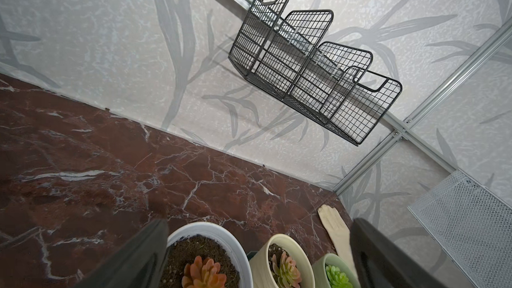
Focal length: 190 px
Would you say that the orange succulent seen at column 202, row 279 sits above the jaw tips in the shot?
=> no
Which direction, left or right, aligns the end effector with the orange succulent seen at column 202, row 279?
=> left
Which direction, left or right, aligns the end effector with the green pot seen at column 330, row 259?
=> right
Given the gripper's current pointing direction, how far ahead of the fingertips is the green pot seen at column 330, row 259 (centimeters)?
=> 17.7 cm
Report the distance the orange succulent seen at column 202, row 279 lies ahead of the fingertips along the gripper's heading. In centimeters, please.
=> 5.9 cm
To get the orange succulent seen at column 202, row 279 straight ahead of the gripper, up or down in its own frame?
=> down
